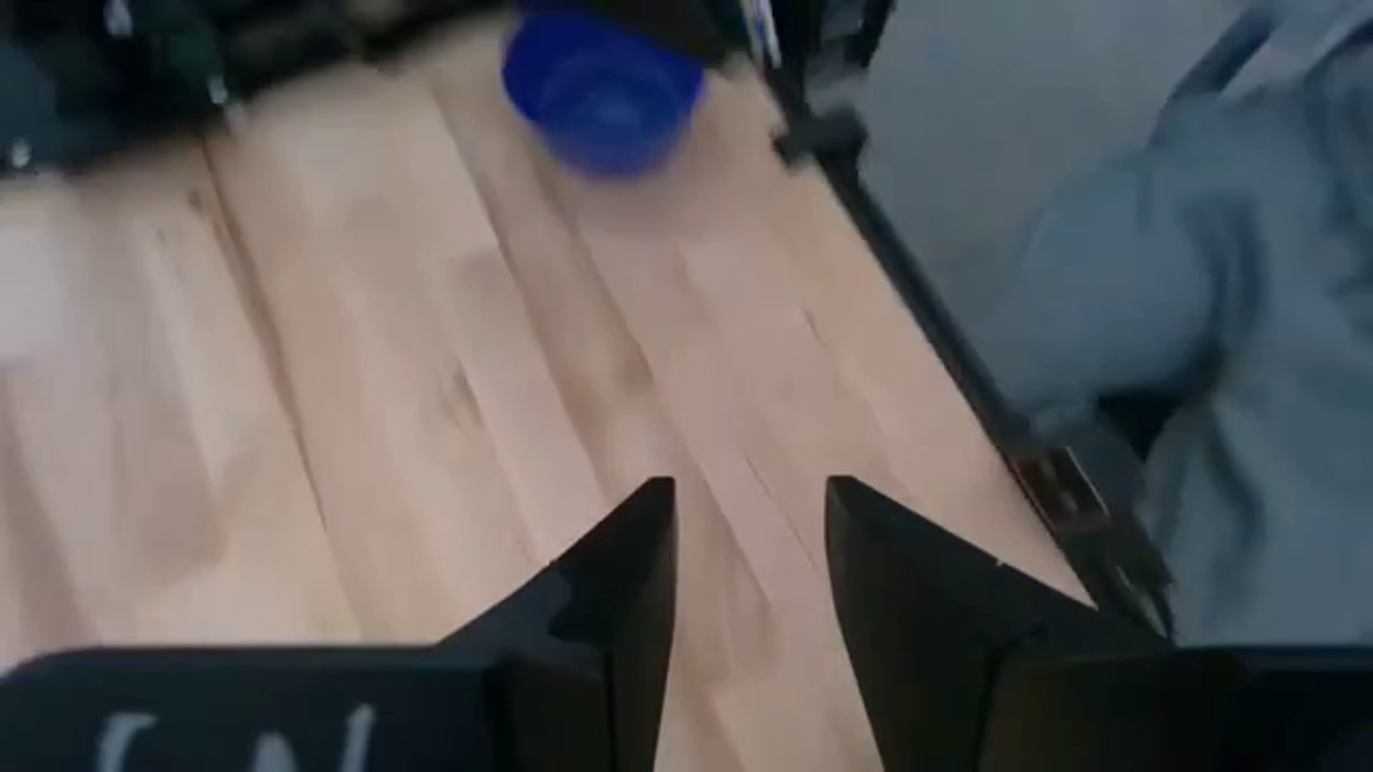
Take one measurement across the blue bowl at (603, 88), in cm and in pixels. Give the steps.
Actual size: about 10.7 cm
Edges: (506, 55), (680, 134)
Size in pixels = sqrt((680 - 506)^2 + (134 - 55)^2) = 191 px
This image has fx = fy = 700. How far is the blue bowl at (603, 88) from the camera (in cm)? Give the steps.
Depth = focal length * actual size / size in pixels = 700 * 10.7 / 191 = 39.2 cm
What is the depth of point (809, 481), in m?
0.357
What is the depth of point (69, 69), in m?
0.372
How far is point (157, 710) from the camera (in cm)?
3.5
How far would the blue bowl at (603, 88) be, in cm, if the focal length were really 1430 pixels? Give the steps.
Depth = focal length * actual size / size in pixels = 1430 * 10.7 / 191 = 80.1 cm
